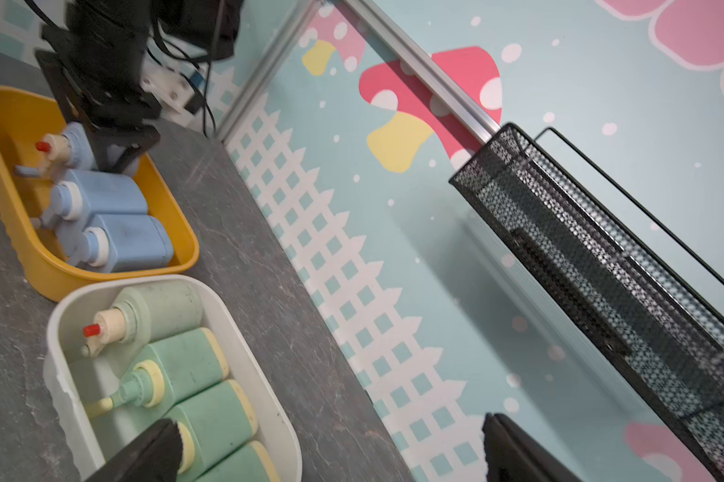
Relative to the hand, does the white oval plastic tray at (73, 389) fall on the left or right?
Left, judging by the image.
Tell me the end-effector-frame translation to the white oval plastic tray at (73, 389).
Go 18.1 cm left, 8.1 cm down and 9.4 cm forward.
